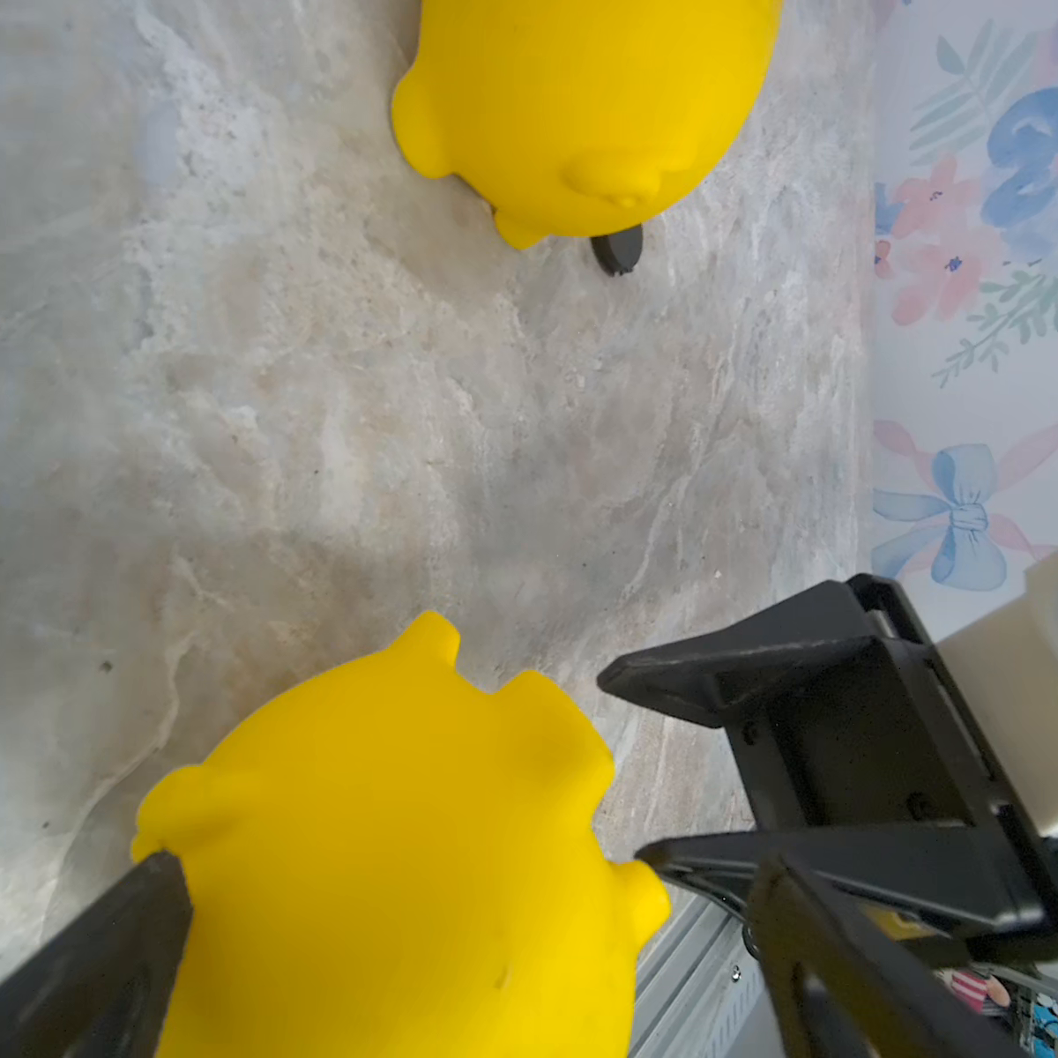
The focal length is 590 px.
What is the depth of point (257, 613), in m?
0.164
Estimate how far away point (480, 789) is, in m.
0.105
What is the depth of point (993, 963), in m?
0.143
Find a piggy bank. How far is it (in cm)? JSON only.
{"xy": [583, 104], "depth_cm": 14.9}
